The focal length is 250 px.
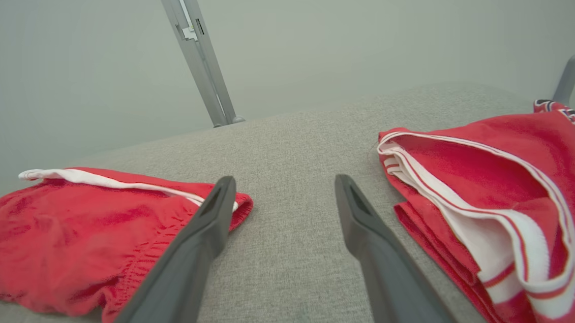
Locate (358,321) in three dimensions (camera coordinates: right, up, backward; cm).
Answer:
(4.2, -9.5, -14.7)

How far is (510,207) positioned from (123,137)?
33.44 inches

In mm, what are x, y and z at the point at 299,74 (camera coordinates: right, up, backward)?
(32, 231, -665)

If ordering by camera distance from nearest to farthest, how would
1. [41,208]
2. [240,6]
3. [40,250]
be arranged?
1. [40,250]
2. [41,208]
3. [240,6]

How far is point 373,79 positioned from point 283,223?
1.956 feet

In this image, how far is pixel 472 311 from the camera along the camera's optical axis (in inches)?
5.61

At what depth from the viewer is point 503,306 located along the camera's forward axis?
0.423ft

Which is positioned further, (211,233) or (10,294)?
(10,294)

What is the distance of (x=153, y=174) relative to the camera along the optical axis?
12.05 inches

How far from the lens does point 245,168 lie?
281 mm

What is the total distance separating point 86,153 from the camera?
2.420 ft

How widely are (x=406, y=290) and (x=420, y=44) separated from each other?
0.730 metres

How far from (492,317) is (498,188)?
0.287 ft

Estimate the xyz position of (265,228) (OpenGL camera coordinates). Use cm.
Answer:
(-1.8, -5.6, -20.8)

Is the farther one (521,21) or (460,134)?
(521,21)

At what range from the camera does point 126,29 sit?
55.7 cm

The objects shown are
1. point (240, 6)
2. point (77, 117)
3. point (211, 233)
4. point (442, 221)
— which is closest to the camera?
point (211, 233)

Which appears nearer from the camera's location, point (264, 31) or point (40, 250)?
point (40, 250)

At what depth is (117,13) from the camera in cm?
53.7

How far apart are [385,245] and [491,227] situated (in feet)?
0.372

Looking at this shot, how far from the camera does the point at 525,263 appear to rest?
11.7 centimetres

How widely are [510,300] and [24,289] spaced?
1.076 ft

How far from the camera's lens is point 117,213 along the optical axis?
21.5 centimetres
